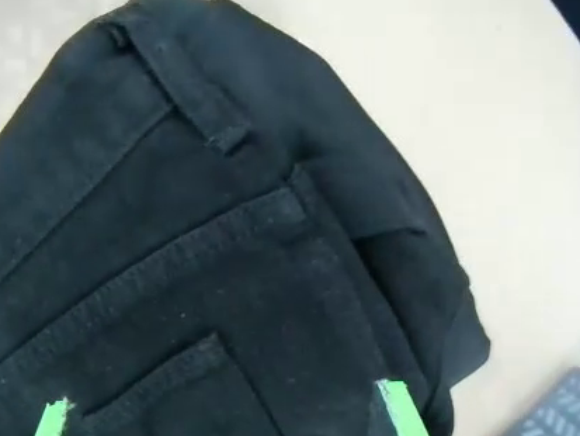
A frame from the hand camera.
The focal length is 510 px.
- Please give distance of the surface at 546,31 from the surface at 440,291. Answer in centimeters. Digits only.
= 19.3
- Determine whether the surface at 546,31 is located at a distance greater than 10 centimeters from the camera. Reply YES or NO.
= YES
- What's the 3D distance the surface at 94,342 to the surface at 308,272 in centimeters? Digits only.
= 8.3
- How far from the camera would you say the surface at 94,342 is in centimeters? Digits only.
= 17.3
